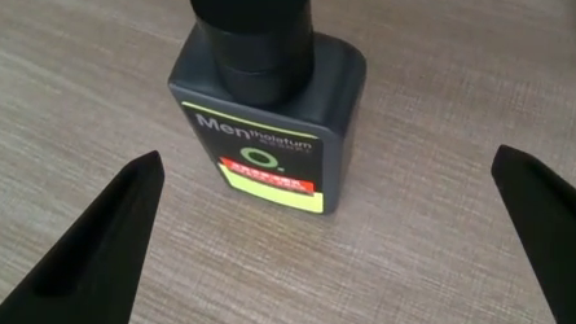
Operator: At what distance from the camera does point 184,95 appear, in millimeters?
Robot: 143 millimeters
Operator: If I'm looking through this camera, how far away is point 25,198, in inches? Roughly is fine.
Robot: 9 inches
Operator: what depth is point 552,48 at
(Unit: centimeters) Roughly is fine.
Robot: 27 centimeters
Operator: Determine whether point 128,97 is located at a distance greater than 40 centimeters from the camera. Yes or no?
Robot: no
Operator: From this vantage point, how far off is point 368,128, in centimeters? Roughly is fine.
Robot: 25 centimeters
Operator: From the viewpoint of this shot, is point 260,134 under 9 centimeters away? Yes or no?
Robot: no
